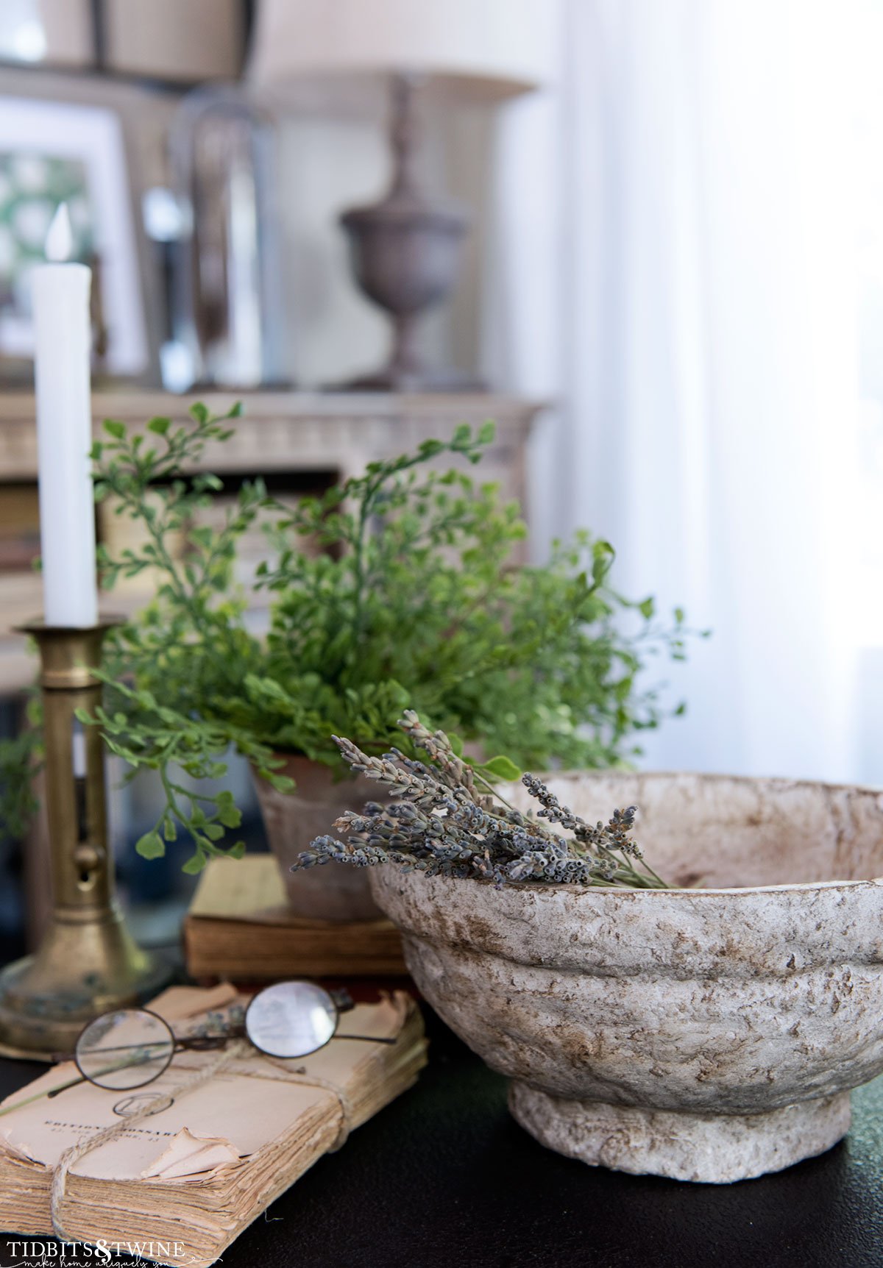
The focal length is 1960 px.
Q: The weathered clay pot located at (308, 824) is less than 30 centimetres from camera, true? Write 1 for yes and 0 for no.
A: 0
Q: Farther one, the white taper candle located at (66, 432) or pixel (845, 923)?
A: The white taper candle located at (66, 432)
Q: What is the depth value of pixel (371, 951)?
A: Around 84.0 centimetres
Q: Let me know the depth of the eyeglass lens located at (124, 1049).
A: Around 75.6 centimetres
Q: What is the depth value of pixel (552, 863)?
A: Around 65.5 centimetres
